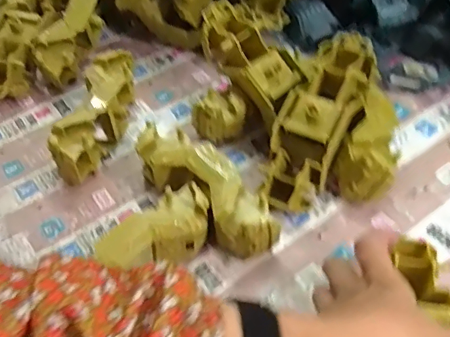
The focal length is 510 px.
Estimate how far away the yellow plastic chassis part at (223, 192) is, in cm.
46.2
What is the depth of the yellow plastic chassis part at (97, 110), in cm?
53.9
